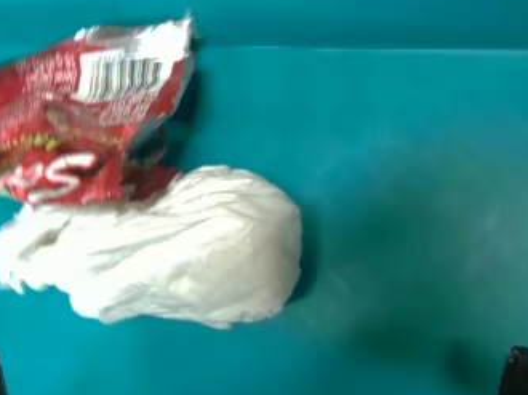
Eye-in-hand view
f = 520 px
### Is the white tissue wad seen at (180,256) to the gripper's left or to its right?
left

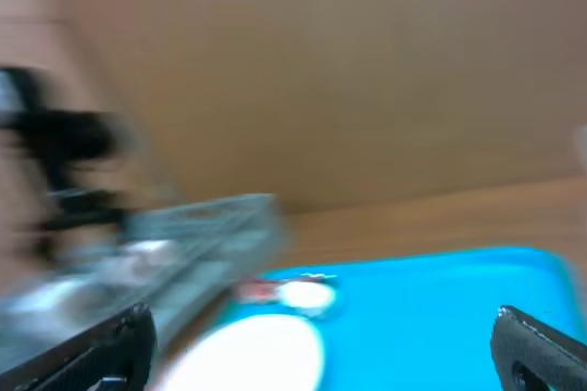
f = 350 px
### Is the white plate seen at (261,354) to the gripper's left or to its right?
left

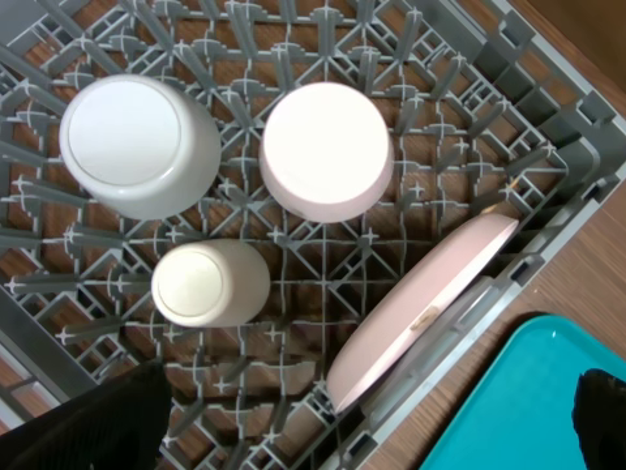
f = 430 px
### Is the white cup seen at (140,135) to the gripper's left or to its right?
left

